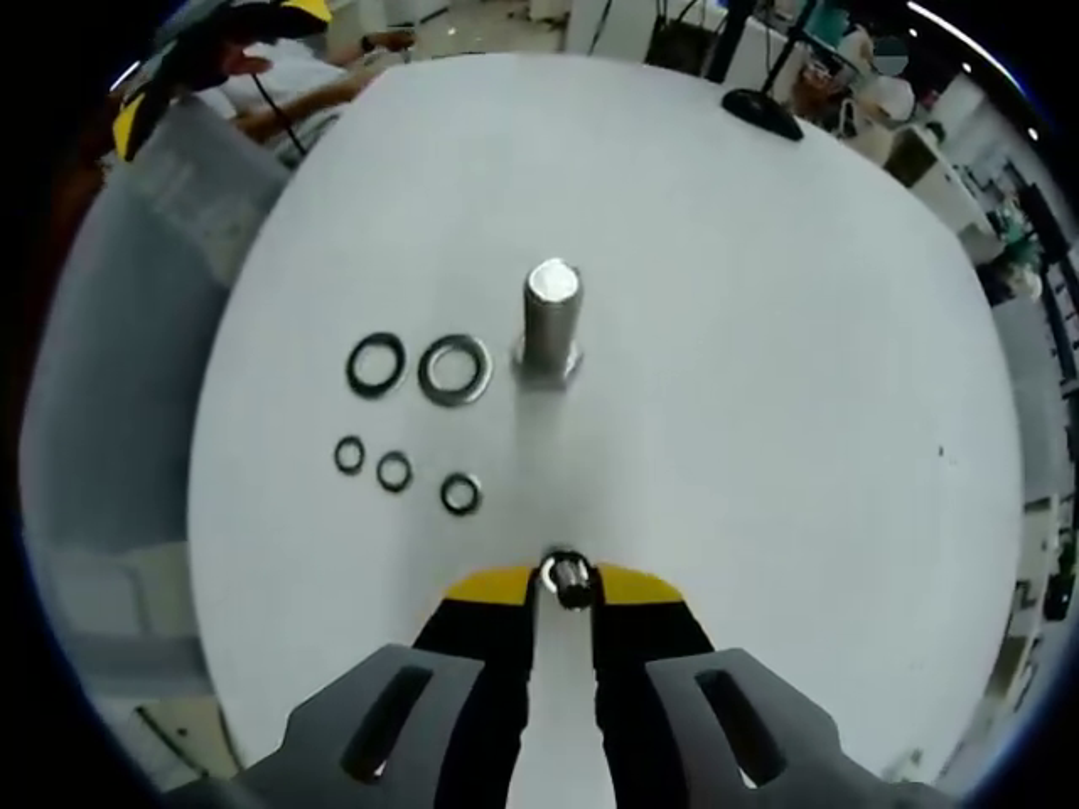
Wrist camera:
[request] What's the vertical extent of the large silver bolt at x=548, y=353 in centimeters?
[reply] I'd say 6.6 centimeters.
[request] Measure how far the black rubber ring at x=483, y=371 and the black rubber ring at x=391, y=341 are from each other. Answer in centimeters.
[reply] 5.1 centimeters or so.
